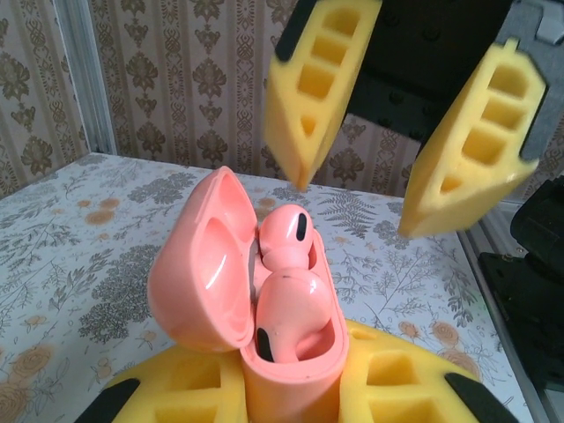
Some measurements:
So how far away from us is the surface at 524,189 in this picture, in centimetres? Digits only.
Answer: 62.8
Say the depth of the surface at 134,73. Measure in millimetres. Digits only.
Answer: 679
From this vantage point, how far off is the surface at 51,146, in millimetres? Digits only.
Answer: 651
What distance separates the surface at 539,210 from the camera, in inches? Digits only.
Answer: 13.0
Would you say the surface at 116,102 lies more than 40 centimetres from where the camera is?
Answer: Yes
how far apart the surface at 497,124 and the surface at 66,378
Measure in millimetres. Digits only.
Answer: 359
